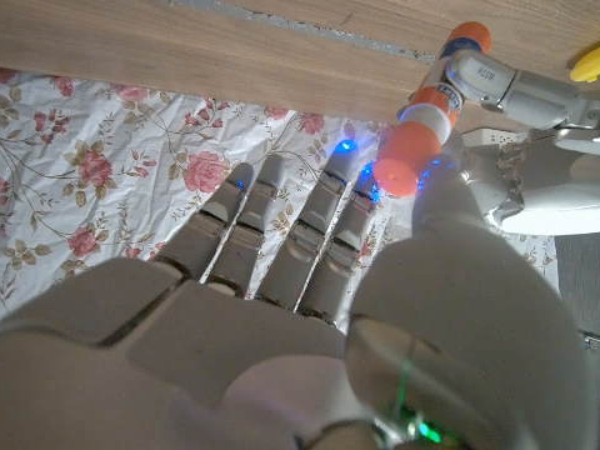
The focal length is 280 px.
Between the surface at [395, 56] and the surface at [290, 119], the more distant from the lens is the surface at [290, 119].
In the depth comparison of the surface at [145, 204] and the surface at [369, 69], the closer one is the surface at [369, 69].
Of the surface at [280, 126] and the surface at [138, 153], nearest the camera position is the surface at [138, 153].
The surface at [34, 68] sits 18.3 in from the camera.
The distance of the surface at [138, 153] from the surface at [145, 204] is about 3.6 in.
